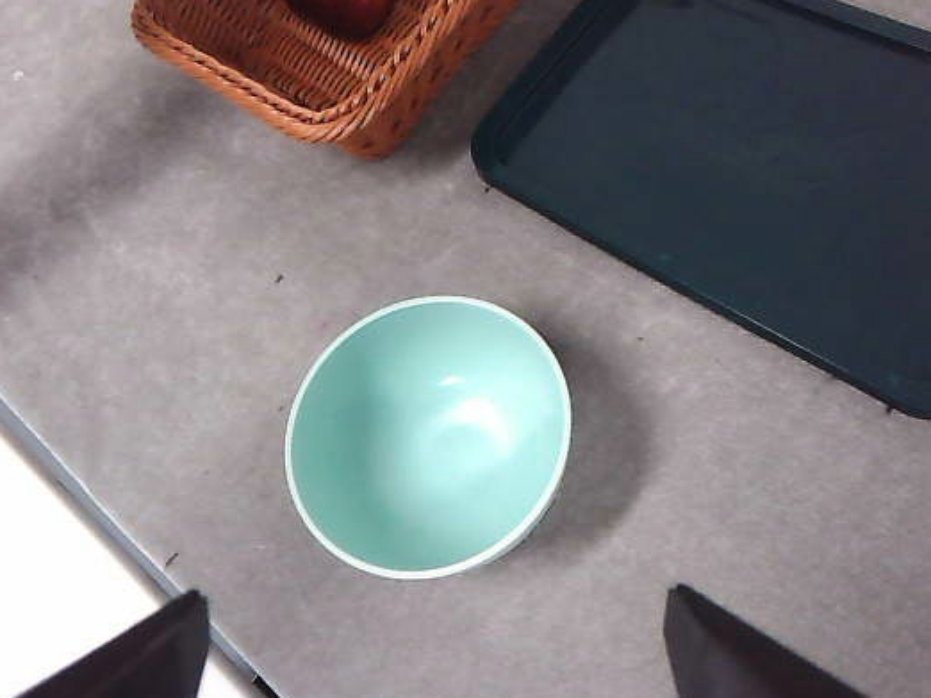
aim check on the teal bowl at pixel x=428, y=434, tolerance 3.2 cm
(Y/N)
N

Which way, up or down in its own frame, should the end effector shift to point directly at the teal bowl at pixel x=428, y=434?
down

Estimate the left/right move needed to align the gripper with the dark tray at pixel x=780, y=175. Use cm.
right 15.7

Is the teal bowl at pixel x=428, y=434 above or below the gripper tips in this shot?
above

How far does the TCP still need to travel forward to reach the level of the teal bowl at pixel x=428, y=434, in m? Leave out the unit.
0.249

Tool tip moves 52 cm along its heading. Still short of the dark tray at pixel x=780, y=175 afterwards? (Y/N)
N

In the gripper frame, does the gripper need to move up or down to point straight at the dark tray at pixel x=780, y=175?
up

